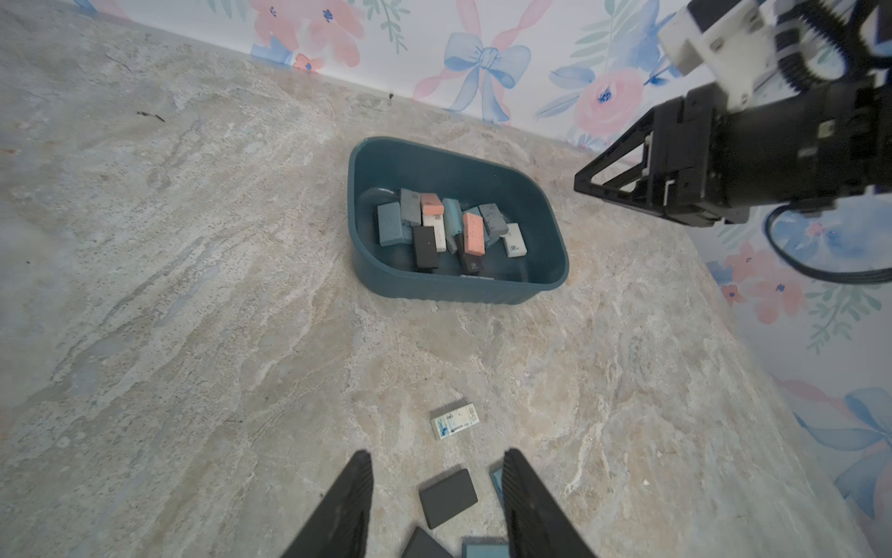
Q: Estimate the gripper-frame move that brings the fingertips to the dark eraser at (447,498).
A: Right 0.6 centimetres / down 17.0 centimetres / forward 8.9 centimetres.
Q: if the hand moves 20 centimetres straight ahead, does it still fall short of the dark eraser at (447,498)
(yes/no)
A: No.
